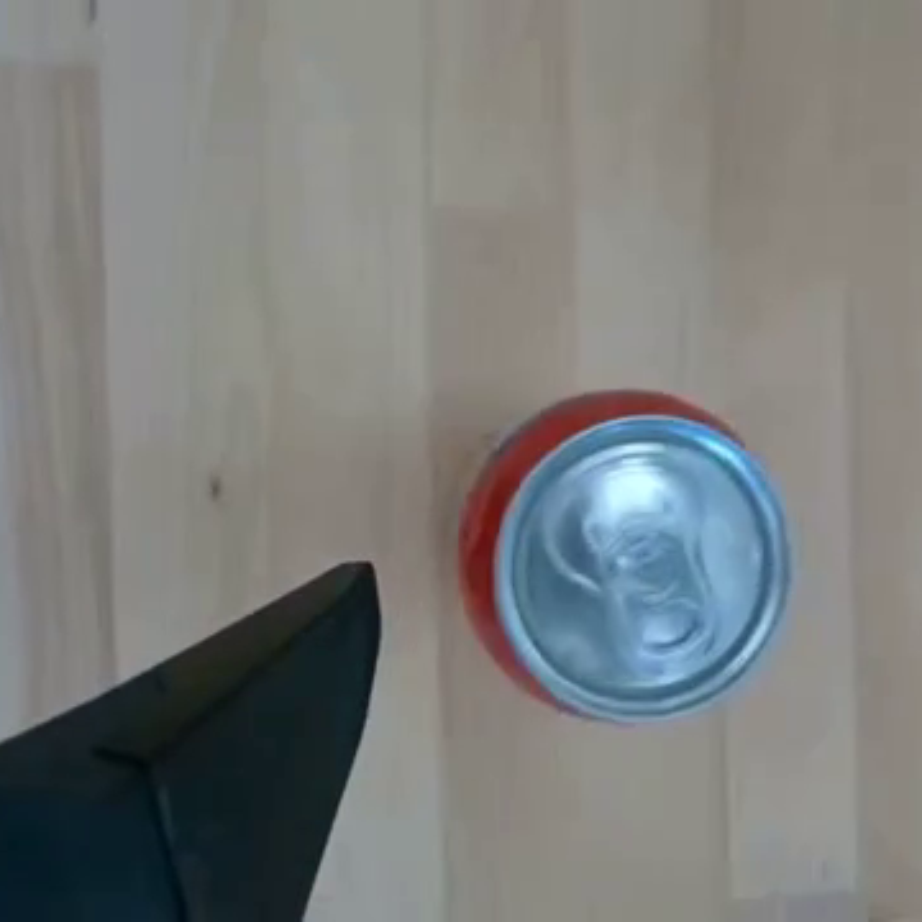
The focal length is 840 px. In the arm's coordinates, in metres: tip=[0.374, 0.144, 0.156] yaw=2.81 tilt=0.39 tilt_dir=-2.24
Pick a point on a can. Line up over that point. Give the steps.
Can: at (623, 549)
Where the gripper would land: (611, 565)
Error right in the image ~ 0.002 m
Error up in the image ~ 0.003 m
Image right, in the arm's axes = (cos(yaw), sin(yaw)) = (cos(2.81), sin(2.81)) = (-0.946, 0.326)
Image up, in the arm's axes = (-sin(yaw), cos(yaw)) = (-0.326, -0.946)
Move = error right * image right + error up * image up = 0.002 * (-0.946, 0.326) + 0.003 * (-0.326, -0.946) = (-0.003, -0.002) m
Target = tip + move = (0.374, 0.144) + (-0.003, -0.002) = (0.371, 0.142) m
Length of the move = sqrt((-0.003)**2 + (-0.002)**2) = 0.004 m
Lined up already (within 0.02 m)? 0.004 < 0.02, so yes
